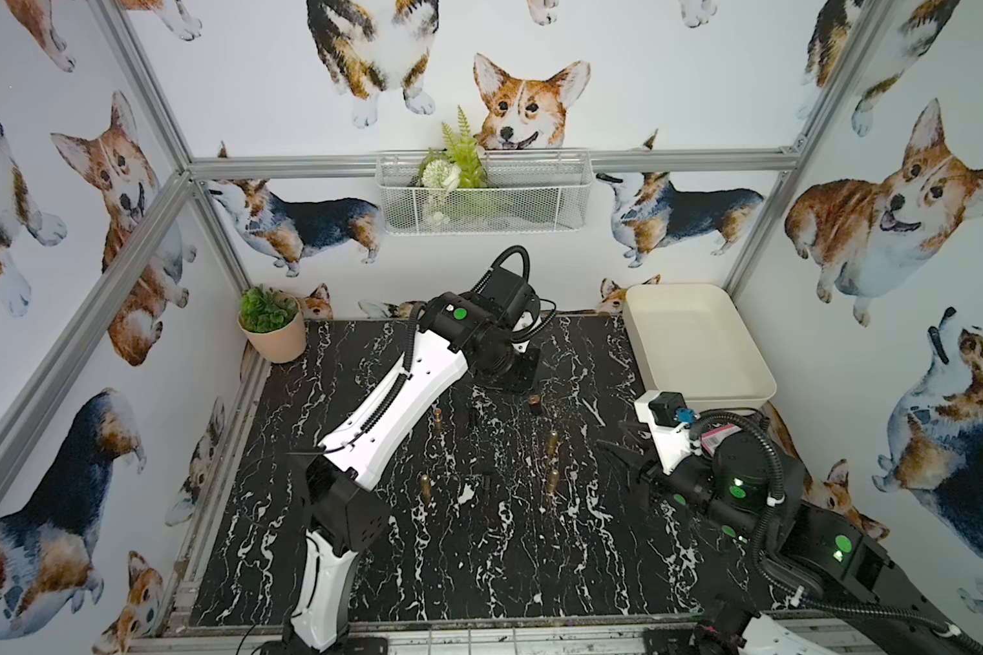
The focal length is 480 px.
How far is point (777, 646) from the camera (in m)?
0.61
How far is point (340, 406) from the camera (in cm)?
107.2
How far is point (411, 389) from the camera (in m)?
0.52
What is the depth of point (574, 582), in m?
0.83
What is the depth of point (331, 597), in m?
0.59
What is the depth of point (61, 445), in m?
0.64
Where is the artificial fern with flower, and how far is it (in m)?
(456, 166), 0.832 m
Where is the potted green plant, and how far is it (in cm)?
(272, 318), 105.5 cm
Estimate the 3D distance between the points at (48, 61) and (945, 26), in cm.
124.3
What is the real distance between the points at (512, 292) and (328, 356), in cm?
68.8
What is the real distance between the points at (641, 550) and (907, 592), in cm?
45.2
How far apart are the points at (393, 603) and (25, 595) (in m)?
0.48
